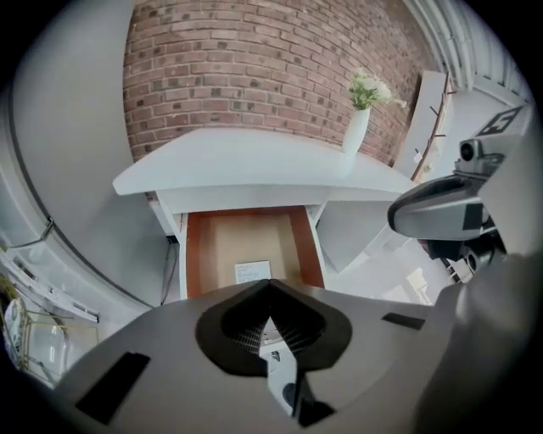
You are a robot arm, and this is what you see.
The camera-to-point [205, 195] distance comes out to 18.6 cm.
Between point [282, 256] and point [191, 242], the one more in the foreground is point [191, 242].
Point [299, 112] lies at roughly 52.1 cm from the camera.
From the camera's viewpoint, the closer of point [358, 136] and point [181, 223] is point [181, 223].
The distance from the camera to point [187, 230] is 23.2 cm.
